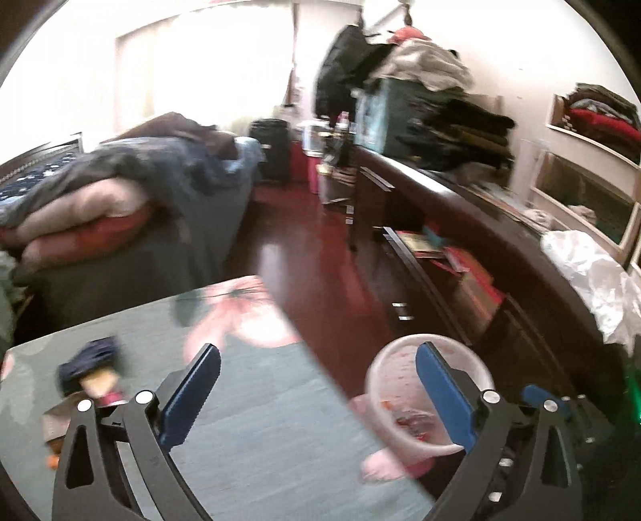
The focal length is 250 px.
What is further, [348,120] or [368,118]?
[348,120]

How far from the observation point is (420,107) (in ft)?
1.79

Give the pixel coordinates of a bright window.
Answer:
(208,60)

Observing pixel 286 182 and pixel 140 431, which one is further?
pixel 286 182

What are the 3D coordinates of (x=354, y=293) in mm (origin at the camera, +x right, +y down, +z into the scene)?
(189, 94, 1212)

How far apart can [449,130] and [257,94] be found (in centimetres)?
265.4

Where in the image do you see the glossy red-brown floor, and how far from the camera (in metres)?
(305, 241), 1.617 metres

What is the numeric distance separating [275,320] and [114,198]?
402 mm

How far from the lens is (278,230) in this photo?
67.93 inches

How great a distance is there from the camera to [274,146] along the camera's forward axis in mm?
2349

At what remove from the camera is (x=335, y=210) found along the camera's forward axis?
2082mm

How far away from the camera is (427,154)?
58.7 cm

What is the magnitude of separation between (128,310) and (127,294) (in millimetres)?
227

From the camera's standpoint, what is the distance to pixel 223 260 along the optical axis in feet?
3.29

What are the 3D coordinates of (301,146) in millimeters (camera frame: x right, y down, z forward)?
(-163, -1406, 2419)

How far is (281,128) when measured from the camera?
2282 mm

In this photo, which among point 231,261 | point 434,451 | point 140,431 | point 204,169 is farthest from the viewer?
point 231,261

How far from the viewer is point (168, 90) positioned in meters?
1.91

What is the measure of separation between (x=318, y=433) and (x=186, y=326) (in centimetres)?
21.6
